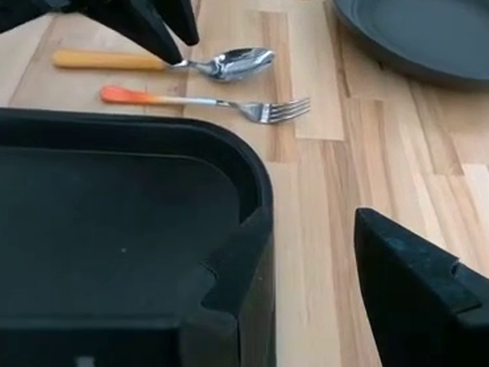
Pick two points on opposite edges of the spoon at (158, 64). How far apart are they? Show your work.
Physical span: about 18.8 cm
Opposite edges: (54, 65), (270, 64)
Span in pixels = sqrt((270 - 54)^2 + (65 - 64)^2) = 216 px
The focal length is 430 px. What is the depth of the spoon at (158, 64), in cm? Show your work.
Distance from the camera = focal length * physical span / span in pixels = 430 * 18.8 / 216 = 37.4 cm
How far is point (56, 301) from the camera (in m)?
0.246
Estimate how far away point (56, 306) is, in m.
0.245
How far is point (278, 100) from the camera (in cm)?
37.6
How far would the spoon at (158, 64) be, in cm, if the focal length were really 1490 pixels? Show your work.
Distance from the camera = focal length * physical span / span in pixels = 1490 * 18.8 / 216 = 129.7 cm
